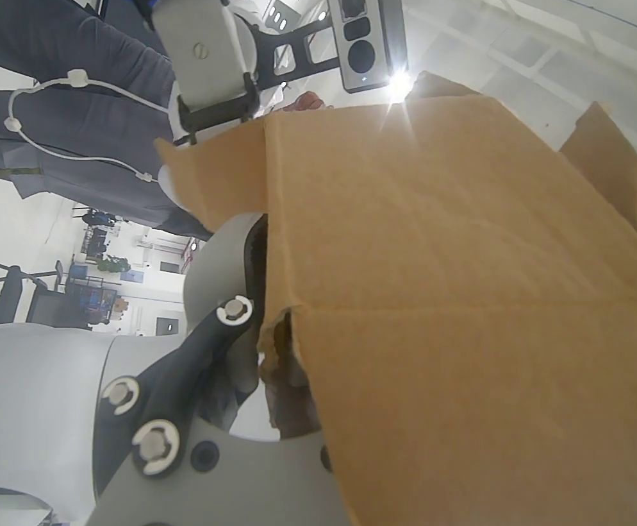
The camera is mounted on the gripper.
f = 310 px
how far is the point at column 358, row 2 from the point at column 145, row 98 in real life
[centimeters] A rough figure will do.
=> 67 cm
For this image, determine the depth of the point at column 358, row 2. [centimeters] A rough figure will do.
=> 17 cm
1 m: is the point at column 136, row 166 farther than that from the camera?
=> No
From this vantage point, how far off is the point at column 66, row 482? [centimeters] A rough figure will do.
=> 28 cm
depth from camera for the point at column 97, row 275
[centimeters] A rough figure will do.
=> 430 cm
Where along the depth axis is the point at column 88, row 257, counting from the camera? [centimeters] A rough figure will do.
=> 431 cm
